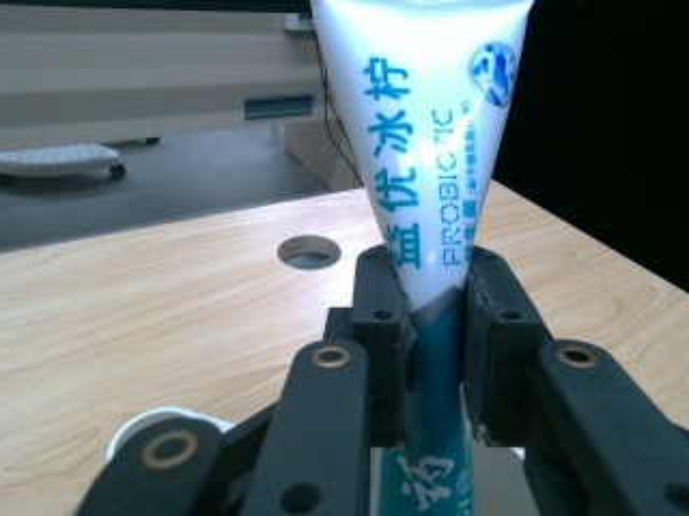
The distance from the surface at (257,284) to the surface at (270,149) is 186.1 centimetres.
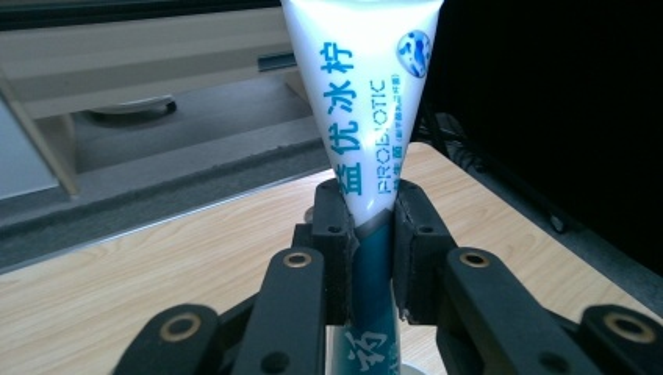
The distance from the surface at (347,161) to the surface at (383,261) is 2.9 centimetres.
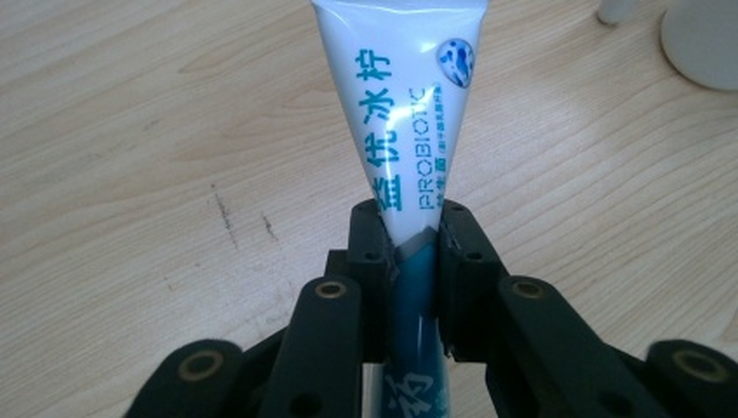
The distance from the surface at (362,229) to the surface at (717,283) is 22.2 centimetres.
